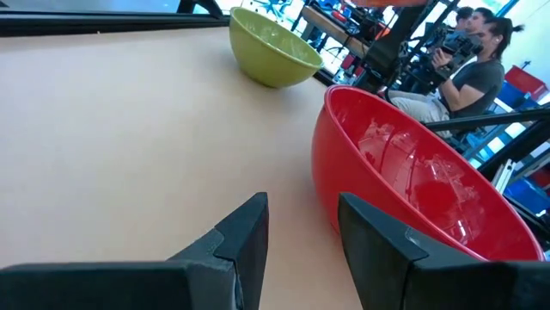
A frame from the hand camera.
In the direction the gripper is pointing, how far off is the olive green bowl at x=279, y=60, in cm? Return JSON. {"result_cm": 37.7}
